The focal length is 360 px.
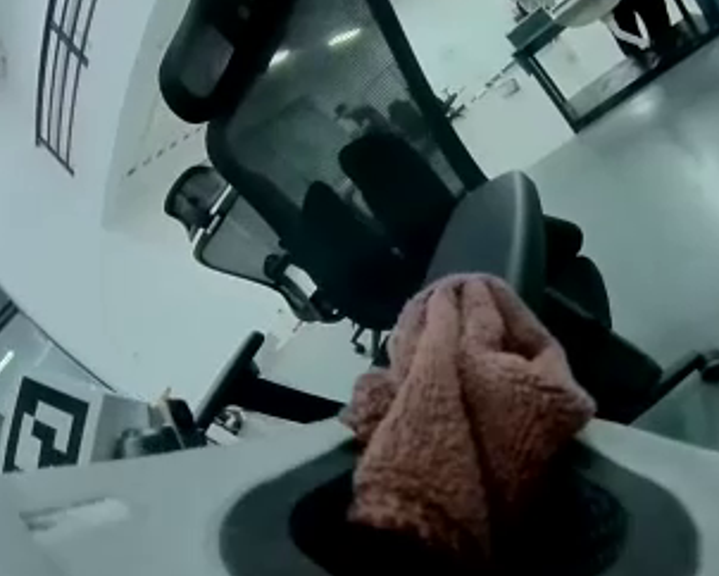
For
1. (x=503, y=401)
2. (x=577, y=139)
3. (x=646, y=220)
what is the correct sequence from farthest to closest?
(x=577, y=139) → (x=646, y=220) → (x=503, y=401)

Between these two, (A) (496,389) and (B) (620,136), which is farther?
(B) (620,136)

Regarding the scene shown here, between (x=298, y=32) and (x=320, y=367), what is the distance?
92.73 inches

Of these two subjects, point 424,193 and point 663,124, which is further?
point 663,124

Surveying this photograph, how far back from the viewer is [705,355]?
486 mm

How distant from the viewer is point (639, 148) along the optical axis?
1.008 meters

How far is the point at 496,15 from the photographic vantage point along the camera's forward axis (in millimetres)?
4752

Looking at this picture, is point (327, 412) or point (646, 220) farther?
point (646, 220)

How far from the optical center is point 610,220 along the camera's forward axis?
0.974m

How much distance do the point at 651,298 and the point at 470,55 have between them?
6436mm

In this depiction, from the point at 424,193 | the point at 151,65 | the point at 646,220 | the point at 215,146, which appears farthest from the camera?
the point at 151,65

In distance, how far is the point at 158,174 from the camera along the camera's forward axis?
427.7cm

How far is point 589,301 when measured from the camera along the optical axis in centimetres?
37.7

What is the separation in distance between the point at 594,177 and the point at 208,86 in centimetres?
134.8

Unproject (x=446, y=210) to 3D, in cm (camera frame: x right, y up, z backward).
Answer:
(11.3, 10.2, -46.0)

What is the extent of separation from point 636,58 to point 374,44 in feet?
6.229

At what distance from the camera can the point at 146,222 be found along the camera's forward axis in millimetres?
4030

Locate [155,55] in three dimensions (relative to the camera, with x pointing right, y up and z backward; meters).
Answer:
(-1.634, 1.616, -2.340)

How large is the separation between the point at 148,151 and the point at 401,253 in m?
4.418

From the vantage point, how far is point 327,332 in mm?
3047

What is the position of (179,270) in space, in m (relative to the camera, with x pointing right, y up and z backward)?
(-2.009, 0.152, -4.070)

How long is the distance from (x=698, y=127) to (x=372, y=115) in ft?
3.932

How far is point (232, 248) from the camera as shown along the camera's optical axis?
155.9 centimetres
